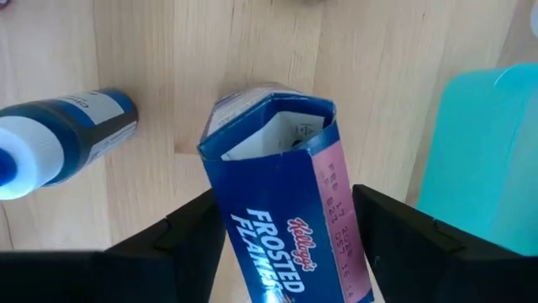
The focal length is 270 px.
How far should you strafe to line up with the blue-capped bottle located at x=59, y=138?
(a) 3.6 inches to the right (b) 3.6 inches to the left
(b)
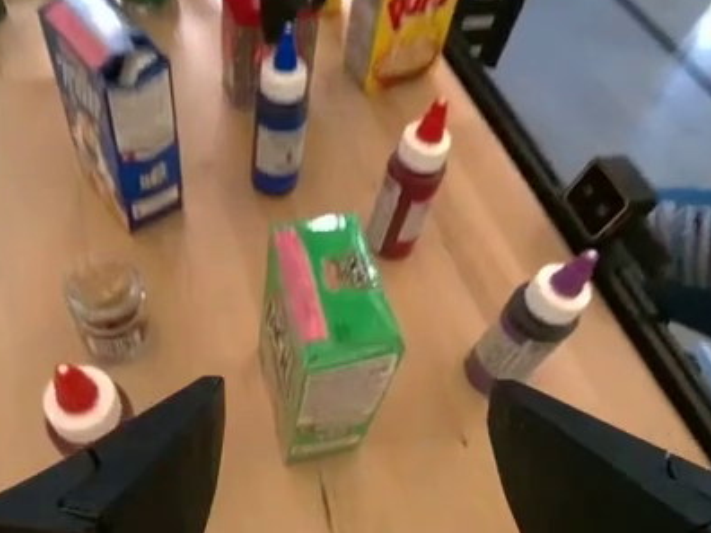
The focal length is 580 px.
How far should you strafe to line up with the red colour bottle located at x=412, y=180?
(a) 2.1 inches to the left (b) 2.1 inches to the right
(b)
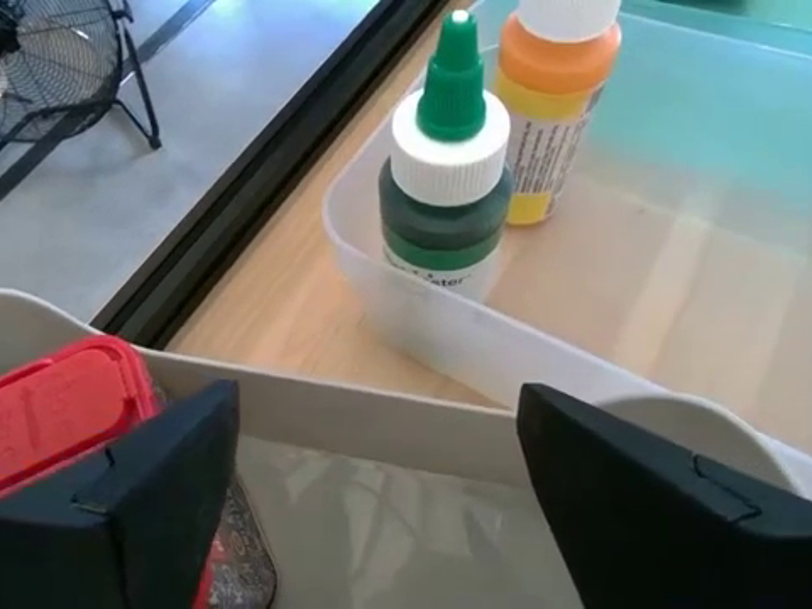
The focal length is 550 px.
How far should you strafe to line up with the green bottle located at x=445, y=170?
0.6 inches to the right
